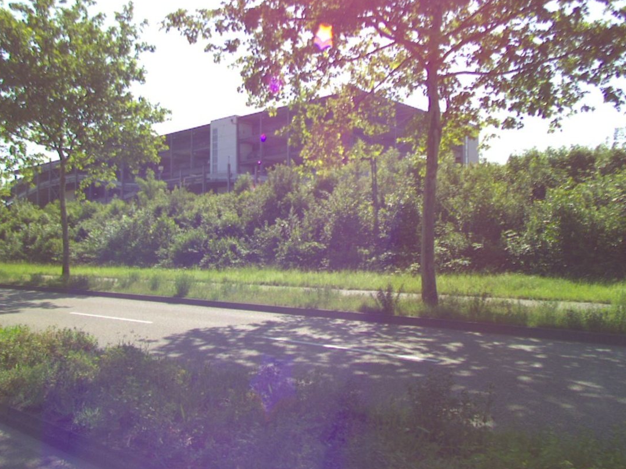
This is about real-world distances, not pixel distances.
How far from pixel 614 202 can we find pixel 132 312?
58.7ft

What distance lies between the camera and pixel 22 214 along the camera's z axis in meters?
61.0

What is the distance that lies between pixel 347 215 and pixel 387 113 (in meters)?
14.1

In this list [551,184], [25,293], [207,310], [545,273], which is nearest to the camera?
[207,310]

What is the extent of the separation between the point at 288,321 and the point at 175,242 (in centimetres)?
2640

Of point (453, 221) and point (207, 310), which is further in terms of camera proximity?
point (453, 221)

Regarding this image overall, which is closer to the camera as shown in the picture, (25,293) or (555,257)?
(25,293)

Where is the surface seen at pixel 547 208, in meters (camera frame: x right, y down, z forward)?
(8.42, -0.92, 22.46)

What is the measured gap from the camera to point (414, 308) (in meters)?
11.7

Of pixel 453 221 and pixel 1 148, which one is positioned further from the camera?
pixel 453 221

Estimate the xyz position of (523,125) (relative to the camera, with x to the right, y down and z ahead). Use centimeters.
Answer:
(472, -241, 1398)

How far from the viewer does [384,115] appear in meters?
15.3

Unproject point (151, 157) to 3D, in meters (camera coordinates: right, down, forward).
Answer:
(-6.77, -3.12, 23.66)

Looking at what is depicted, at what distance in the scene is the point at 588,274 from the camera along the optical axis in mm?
20974

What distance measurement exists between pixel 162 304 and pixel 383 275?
10666mm

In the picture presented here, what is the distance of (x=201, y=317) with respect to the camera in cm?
1239

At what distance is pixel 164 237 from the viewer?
38509 millimetres

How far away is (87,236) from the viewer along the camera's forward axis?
4834cm

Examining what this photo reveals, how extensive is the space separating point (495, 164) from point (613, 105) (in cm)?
1921

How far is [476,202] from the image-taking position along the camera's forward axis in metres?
24.7

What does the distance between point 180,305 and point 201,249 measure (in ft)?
62.4

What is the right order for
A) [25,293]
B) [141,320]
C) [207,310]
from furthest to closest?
1. [25,293]
2. [207,310]
3. [141,320]

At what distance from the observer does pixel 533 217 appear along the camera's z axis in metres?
24.1
